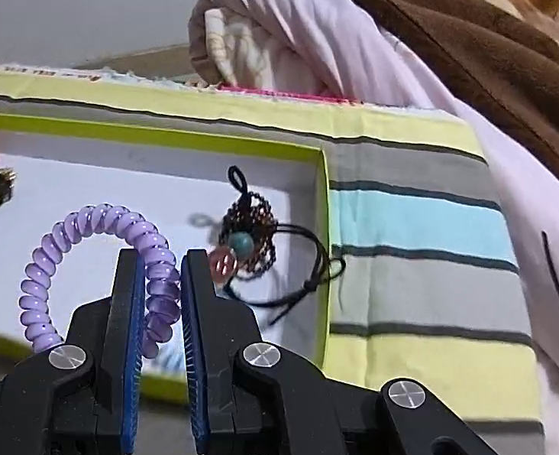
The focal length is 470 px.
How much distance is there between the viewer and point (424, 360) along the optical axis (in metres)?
0.220

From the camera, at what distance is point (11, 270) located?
0.225 meters

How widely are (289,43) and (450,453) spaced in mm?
540

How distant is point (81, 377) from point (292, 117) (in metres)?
0.301

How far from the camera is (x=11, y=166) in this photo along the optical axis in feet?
0.916

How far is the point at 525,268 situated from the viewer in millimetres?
351

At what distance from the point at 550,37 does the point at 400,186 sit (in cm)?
45.0

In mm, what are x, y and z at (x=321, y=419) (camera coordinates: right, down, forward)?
(8, 29, 67)

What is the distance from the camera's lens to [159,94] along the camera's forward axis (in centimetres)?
35.5

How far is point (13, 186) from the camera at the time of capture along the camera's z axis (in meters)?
0.259

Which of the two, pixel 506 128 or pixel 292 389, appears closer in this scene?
pixel 292 389

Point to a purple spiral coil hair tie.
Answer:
(78,236)

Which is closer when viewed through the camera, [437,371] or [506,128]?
[437,371]

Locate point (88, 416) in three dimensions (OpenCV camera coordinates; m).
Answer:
(-0.028, 0.031, 0.066)

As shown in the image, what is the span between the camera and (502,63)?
49.8cm

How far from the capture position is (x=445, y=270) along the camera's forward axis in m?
0.260

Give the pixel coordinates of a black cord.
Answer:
(250, 225)

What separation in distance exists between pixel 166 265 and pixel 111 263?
13.1 centimetres

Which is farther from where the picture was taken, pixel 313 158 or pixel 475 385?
pixel 313 158
